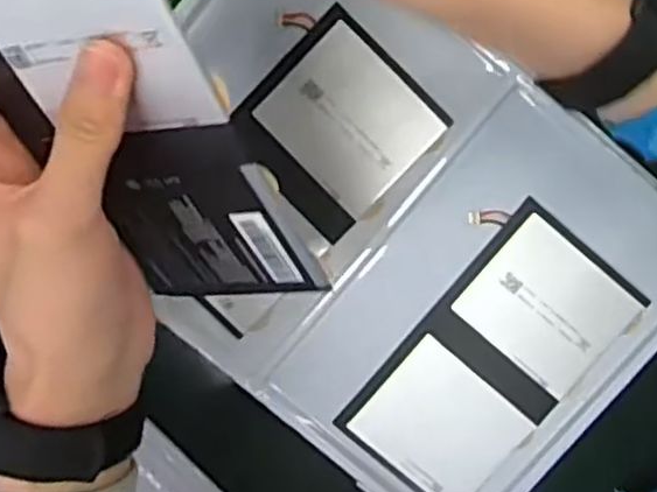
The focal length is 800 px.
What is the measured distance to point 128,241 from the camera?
35.7cm

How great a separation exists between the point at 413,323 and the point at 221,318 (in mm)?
109

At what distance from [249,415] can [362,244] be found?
132 mm

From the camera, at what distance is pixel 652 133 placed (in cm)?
31.7

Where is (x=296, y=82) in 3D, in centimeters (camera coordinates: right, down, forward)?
(-1.6, -9.0, 45.2)

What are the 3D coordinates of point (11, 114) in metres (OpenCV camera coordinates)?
(-0.113, -0.047, 0.317)

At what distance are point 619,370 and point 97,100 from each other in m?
0.310

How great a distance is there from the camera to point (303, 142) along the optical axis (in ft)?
1.493

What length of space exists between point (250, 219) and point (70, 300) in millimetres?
75

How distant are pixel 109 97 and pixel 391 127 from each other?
0.628ft

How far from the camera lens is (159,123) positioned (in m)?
0.298

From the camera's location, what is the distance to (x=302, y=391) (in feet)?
1.542

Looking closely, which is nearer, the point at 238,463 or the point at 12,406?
the point at 12,406

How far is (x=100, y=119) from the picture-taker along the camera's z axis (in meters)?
0.286

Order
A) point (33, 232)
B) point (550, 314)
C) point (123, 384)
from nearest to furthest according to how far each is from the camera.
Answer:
point (33, 232) → point (123, 384) → point (550, 314)

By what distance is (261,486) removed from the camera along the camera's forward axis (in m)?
0.498

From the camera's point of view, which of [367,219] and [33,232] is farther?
[367,219]

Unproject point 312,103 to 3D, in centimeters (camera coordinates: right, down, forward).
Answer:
(-0.8, -7.9, 45.1)

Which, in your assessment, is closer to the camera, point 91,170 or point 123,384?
point 91,170

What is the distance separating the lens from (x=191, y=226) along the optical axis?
13.45 inches

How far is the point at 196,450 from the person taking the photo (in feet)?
1.618

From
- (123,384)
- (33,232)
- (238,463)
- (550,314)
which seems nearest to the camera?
(33,232)

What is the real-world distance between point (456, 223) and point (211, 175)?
176 millimetres
